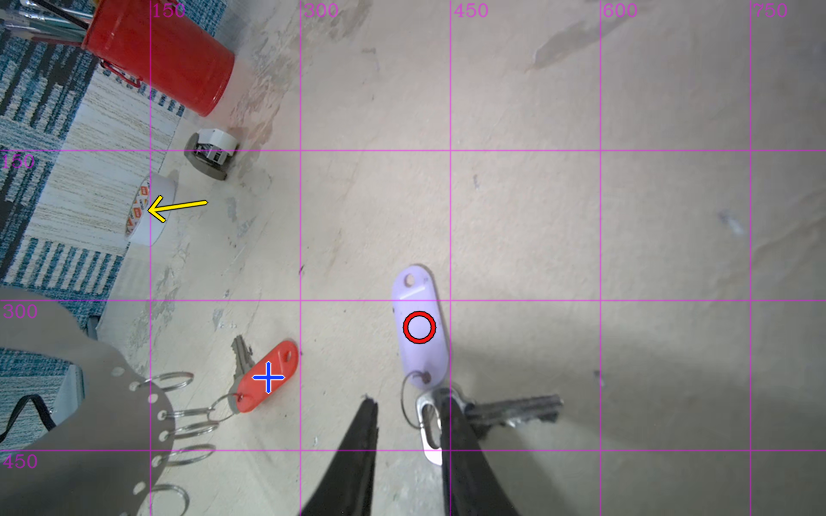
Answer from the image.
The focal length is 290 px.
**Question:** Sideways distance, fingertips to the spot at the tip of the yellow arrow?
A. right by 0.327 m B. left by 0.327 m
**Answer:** B

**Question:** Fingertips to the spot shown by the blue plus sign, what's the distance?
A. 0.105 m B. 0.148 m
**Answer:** A

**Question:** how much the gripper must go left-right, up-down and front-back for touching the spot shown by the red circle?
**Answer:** right by 0.004 m, then up by 0.006 m, then forward by 0.037 m

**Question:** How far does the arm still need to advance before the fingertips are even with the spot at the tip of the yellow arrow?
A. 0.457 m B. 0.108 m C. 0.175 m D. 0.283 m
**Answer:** D

